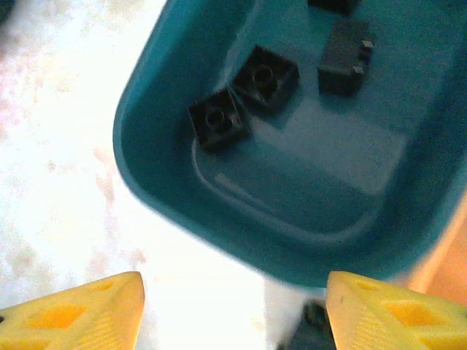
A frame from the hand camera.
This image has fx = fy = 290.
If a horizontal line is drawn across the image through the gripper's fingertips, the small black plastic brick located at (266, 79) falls above it.
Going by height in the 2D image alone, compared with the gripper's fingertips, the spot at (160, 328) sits lower.
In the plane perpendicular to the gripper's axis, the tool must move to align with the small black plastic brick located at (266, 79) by 2.1 cm to the right and 4.9 cm up.
